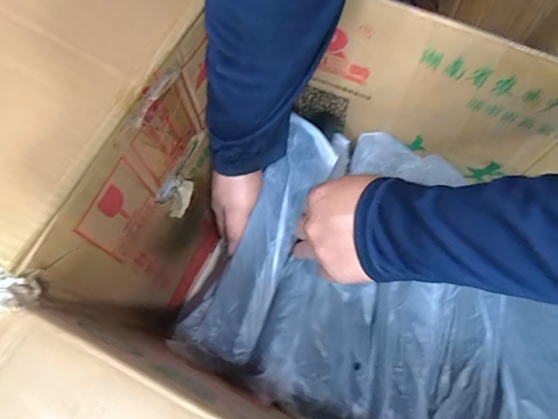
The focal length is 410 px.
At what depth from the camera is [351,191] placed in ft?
1.028

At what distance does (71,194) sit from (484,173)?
0.396m

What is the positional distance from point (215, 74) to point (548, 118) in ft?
0.935

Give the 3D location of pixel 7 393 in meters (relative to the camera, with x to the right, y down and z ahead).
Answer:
(-0.139, 0.095, 0.218)

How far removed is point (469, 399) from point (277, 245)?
0.770 ft

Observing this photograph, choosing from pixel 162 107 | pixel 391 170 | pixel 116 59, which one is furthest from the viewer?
pixel 391 170

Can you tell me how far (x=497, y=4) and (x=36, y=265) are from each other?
0.533 meters

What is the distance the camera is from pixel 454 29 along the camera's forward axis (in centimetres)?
31.3

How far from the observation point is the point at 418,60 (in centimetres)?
34.9

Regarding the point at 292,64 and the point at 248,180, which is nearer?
the point at 292,64

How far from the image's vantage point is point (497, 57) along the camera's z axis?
1.026 feet

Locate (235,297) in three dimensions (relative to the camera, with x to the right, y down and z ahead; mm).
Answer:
(-41, 85, 398)

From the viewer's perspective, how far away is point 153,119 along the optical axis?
31.7cm

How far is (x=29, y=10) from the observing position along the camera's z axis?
286mm

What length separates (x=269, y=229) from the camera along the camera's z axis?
406 millimetres

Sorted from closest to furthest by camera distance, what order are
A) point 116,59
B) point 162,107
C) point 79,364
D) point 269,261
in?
point 79,364, point 116,59, point 162,107, point 269,261

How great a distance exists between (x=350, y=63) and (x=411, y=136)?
11.3 centimetres

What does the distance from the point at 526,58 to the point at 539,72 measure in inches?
0.61

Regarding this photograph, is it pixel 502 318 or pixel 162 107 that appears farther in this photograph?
pixel 502 318

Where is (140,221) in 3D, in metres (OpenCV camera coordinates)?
(-0.118, 0.010, 0.356)

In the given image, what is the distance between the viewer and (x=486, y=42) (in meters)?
0.310

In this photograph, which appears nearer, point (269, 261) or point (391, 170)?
point (269, 261)

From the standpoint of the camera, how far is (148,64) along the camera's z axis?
0.297 meters
